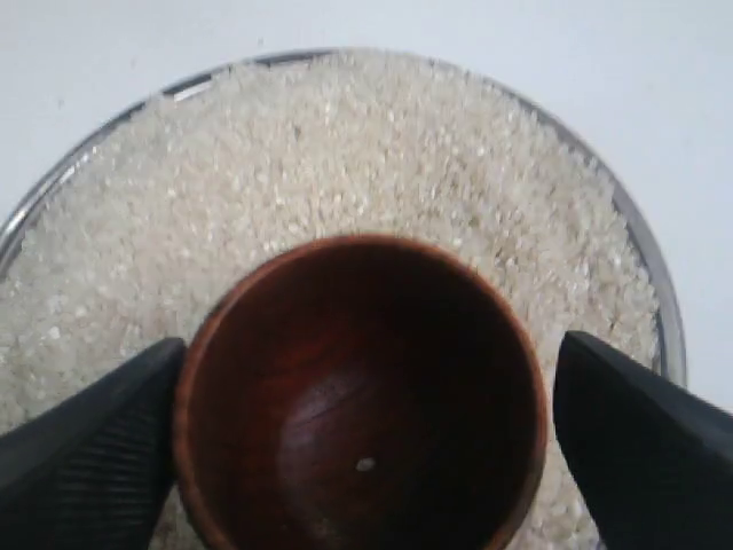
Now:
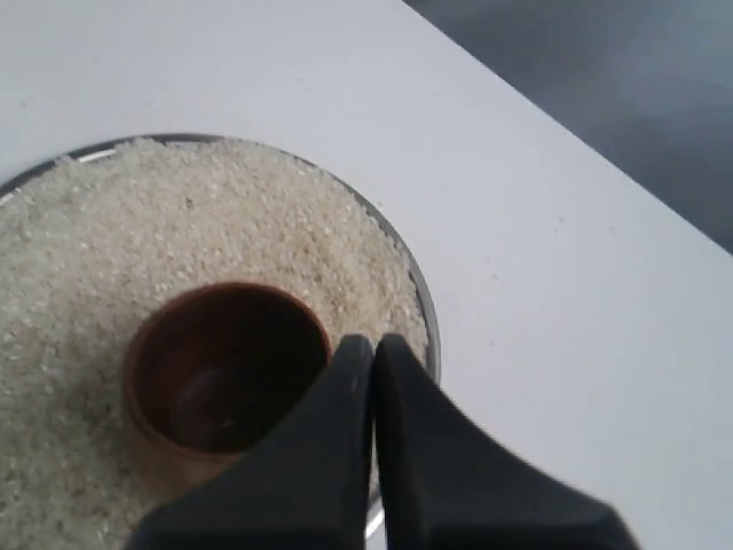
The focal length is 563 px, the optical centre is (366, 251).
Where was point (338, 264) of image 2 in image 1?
[501, 197]
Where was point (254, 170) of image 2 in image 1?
[378, 82]
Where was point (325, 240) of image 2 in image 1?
[479, 164]
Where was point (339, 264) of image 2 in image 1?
[502, 197]
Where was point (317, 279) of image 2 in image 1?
[473, 222]
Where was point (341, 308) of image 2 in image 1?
[511, 261]
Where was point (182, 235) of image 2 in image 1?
[291, 174]
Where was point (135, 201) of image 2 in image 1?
[232, 136]
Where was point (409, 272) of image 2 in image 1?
[613, 200]
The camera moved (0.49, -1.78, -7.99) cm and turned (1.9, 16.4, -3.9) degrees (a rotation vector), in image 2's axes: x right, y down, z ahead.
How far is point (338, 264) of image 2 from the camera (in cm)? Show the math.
In image 1: (501, 197)
Lens distortion: small
Corrected for the turn = (501, 197) rotated by (-1.9, -16.4, 3.9) degrees = (340, 221)
Disparity in y = 221 - 264 = -43 px
Pixels from centre = 221 - 251 = -30 px
Depth = (focal length * move down - pixels from centre * move ahead) / disparity = (563 * (-1.78) - (-30) * (-7.99)) / (-43) = (-1002.14 - 239.7) / (-43) = -1241.84 / (-43) = 28.9 cm
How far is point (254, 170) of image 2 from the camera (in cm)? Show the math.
In image 1: (378, 82)
Lens distortion: small
Corrected for the turn = (378, 82) rotated by (-1.9, -16.4, 3.9) degrees = (225, 93)
Disparity in y = 93 - 170 = -77 px
Pixels from centre = 93 - 251 = -158 px
Depth = (focal length * move down - pixels from centre * move ahead) / disparity = (563 * (-1.78) - (-158) * (-7.99)) / (-77) = (-1002.14 - 1262.42) / (-77) = -2264.56 / (-77) = 29.4 cm
